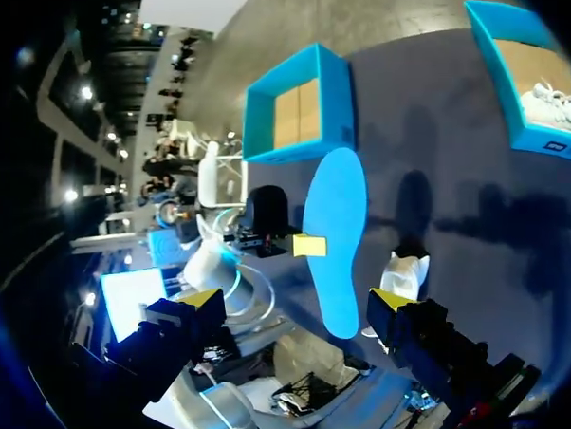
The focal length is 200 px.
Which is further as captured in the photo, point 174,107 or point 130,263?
point 174,107

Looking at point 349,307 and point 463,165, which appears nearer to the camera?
point 349,307

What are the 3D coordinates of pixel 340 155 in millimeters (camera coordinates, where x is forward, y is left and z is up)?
(222, -65, 70)

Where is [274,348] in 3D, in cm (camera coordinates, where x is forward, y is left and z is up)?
(237.7, 18.2, -190.3)

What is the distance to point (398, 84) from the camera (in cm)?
36.4

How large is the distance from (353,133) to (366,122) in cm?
4.8

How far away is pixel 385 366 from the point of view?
425 millimetres

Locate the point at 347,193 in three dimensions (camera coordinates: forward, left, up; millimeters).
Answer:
(212, -68, 24)

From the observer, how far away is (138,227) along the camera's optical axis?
4.852m

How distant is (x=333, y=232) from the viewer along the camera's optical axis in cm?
22.4

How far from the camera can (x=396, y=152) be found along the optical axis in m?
0.405

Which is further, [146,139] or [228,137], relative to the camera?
[146,139]

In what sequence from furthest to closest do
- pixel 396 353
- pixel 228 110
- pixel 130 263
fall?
1. pixel 130 263
2. pixel 228 110
3. pixel 396 353

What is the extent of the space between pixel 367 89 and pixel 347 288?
50.4 centimetres

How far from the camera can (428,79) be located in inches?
11.77

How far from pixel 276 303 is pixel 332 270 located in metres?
0.702

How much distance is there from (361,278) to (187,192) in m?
3.537

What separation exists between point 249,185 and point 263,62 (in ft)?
7.574

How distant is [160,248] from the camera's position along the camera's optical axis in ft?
8.775

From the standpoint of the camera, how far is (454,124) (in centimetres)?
28.0

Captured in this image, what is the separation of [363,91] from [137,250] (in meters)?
6.372

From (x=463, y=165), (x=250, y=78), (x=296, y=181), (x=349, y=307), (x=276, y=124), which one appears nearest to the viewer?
(x=349, y=307)

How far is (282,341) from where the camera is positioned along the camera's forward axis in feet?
7.247
